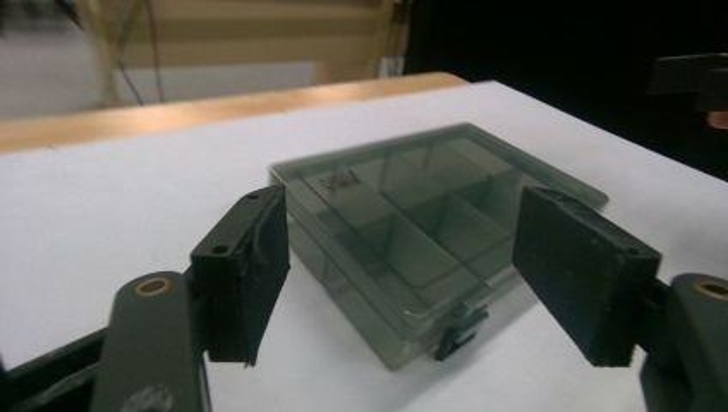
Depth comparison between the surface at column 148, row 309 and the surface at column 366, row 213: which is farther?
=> surface at column 366, row 213
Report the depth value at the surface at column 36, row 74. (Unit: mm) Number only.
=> 1882
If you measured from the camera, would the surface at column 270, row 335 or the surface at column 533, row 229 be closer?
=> surface at column 533, row 229
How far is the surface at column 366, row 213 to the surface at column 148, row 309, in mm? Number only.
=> 161
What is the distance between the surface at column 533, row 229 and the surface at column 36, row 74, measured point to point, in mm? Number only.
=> 2560
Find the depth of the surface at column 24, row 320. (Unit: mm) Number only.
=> 177
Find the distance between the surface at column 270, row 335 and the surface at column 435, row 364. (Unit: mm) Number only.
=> 87
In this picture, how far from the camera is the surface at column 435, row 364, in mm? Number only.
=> 193
